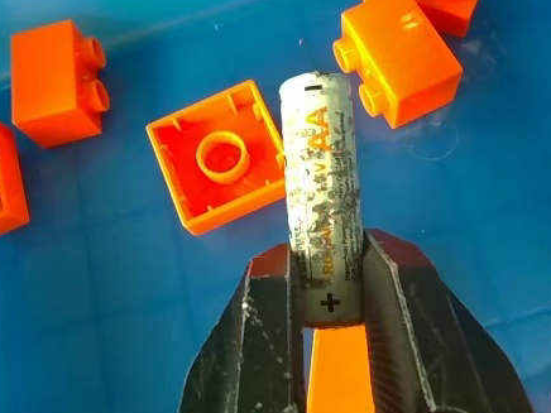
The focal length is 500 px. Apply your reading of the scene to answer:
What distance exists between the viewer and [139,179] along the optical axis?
0.145m

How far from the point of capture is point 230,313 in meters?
0.073

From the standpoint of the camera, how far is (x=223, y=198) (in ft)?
0.432

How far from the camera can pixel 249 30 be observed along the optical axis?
0.156m

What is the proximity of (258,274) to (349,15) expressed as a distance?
0.087 m

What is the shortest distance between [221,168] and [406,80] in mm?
53

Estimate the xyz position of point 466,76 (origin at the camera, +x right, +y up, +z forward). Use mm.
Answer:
(53, 36, 139)

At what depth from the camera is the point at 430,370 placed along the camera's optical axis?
0.060 metres

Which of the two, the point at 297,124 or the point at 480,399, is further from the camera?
the point at 297,124

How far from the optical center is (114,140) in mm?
150

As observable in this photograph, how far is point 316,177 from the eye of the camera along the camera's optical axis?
9.5 centimetres

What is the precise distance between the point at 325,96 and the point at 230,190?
0.046 metres

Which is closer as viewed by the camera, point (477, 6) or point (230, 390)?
point (230, 390)

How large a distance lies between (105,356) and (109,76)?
0.278 feet

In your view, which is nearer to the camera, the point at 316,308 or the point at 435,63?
the point at 316,308

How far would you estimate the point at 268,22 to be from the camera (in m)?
0.156

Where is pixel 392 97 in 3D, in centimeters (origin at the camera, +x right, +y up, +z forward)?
(3.0, 2.8, 12.8)

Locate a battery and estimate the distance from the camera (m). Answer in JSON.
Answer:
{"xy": [320, 206], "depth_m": 0.094}
